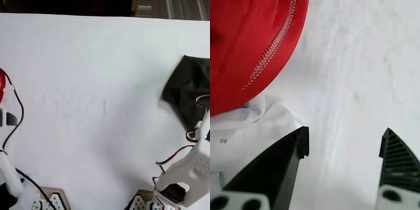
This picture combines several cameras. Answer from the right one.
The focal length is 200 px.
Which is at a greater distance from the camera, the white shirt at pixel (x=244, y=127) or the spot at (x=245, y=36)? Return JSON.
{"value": "white shirt at pixel (x=244, y=127)"}
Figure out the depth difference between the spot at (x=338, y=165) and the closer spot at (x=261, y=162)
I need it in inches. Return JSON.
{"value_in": 4.3}
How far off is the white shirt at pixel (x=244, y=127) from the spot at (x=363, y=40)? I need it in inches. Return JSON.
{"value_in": 4.9}
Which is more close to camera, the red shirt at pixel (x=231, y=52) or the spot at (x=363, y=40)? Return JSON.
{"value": "red shirt at pixel (x=231, y=52)"}
